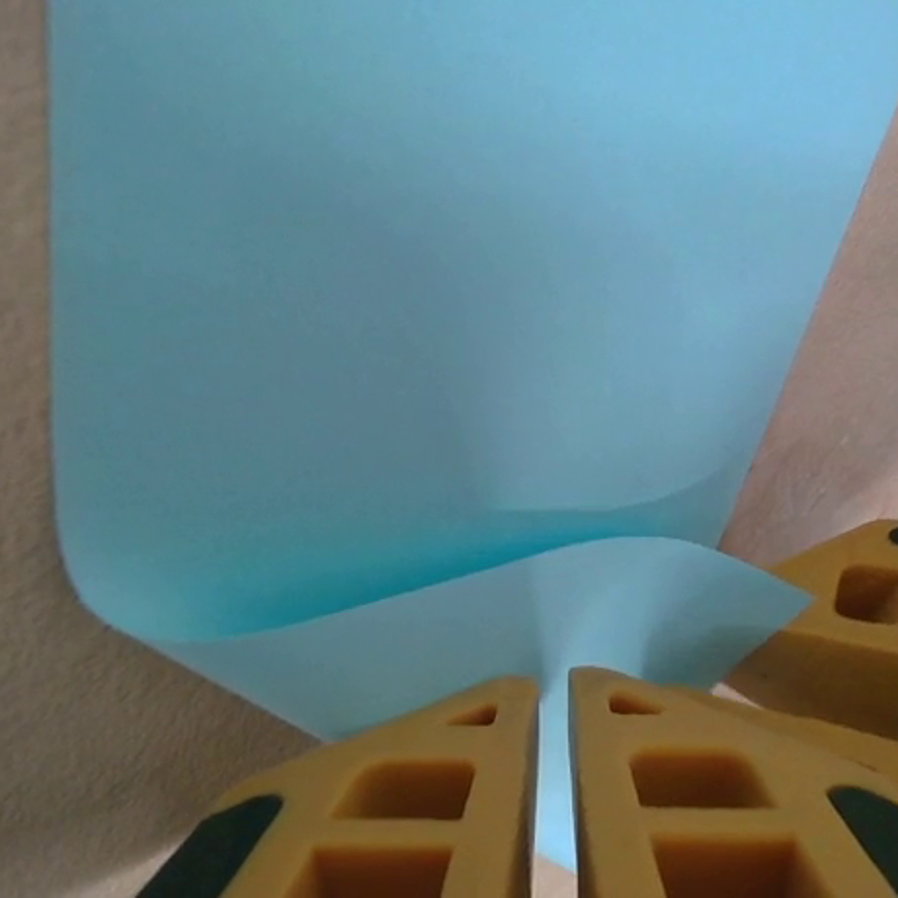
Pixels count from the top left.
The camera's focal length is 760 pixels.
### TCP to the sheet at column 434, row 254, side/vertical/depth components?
Left 1.1cm / up 5.5cm / forward 0.0cm

